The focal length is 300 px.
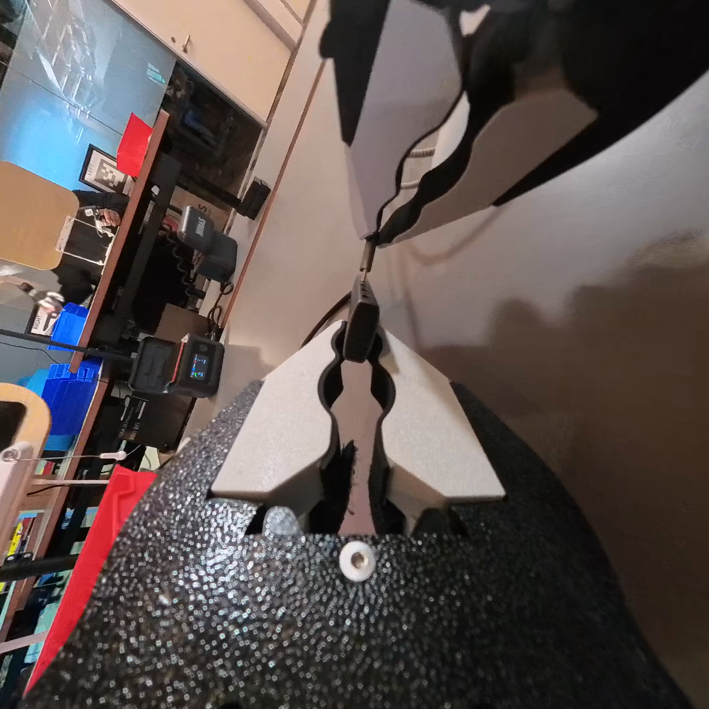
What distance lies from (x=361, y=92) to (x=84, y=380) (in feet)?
6.194

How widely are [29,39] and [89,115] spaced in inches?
20.40

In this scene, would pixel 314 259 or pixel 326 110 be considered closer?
pixel 314 259

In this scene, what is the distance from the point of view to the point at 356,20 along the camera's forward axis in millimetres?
71

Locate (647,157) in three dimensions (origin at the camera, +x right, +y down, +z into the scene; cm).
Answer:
(11.9, -8.0, 12.1)

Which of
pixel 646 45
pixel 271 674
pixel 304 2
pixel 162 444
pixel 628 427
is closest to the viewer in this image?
pixel 271 674

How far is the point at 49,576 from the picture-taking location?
201.5 centimetres

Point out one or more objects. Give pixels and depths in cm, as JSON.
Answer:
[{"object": "red bin", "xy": [96, 537], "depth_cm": 22.7}, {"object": "slim grey hub", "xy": [360, 333], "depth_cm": 10.1}, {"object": "white table", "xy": [575, 383], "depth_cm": 11.9}, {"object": "lit screen", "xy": [199, 366], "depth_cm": 38.9}]

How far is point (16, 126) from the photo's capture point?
96.07 inches

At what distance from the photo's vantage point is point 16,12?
2307 millimetres

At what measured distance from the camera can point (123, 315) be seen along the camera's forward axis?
4.601 ft

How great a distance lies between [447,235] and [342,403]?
5.19 inches

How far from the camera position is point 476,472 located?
0.225 feet

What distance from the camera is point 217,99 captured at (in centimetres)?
320.0

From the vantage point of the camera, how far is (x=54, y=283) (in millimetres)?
2577

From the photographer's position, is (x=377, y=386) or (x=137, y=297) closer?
(x=377, y=386)

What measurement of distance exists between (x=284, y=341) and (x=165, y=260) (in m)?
1.523

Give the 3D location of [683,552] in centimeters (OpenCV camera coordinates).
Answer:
(9.8, 5.9, 8.9)
